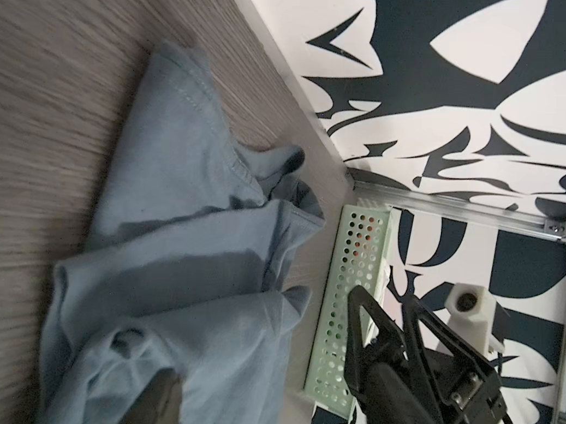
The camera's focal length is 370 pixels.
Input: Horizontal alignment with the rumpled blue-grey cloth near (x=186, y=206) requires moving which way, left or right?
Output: left
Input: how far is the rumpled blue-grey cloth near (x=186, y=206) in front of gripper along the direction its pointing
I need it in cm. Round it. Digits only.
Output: 10
